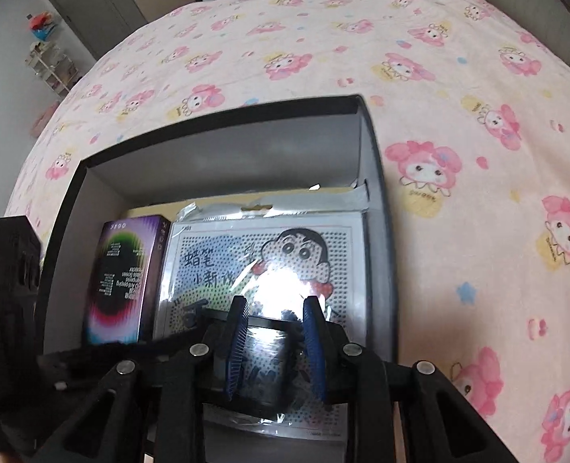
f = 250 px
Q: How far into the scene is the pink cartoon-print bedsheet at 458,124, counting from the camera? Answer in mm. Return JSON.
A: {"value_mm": 221}
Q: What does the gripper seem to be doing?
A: Handling items in a bin
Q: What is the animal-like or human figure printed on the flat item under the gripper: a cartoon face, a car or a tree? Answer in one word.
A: Face
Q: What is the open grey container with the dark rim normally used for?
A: Storing things
